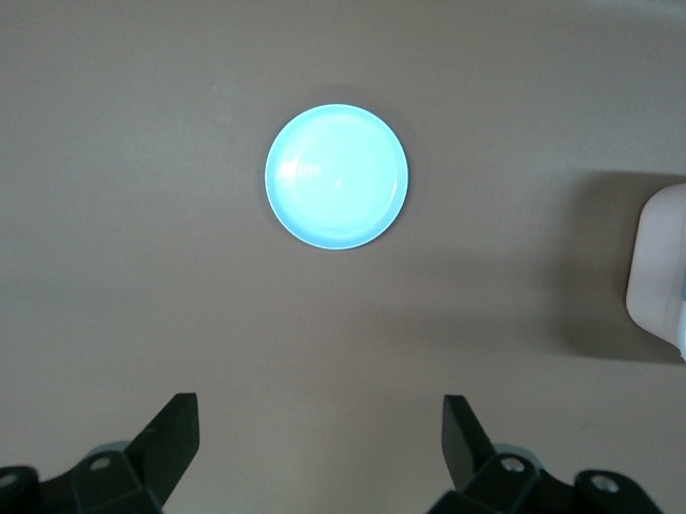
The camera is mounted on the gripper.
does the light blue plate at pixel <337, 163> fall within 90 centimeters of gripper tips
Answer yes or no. yes
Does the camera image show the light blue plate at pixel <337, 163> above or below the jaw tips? above
